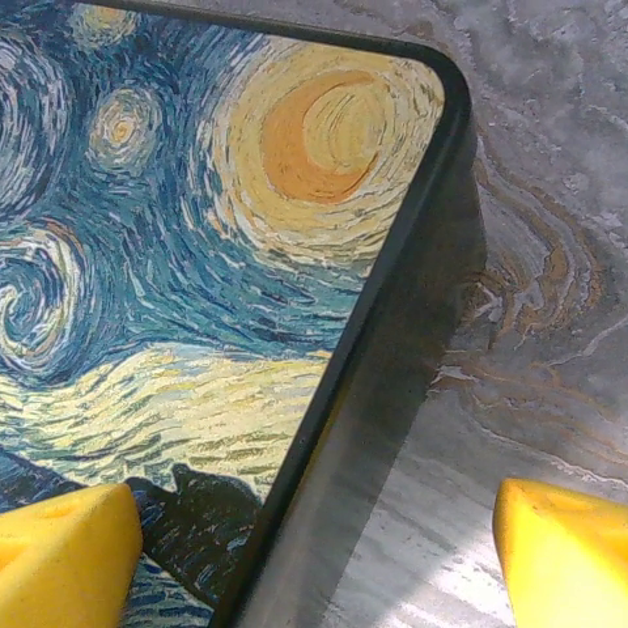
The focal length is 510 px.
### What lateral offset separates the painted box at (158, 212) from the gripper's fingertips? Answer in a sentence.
The left/right gap between the gripper fingers and the painted box at (158, 212) measures 3.4 cm left.

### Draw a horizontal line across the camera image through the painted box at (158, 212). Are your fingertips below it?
Yes.

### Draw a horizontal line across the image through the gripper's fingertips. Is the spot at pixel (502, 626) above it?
No.

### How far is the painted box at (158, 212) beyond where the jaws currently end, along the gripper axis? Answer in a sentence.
Moving straight along its axis, the tool tip reaches the level of the painted box at (158, 212) after 4.0 cm.

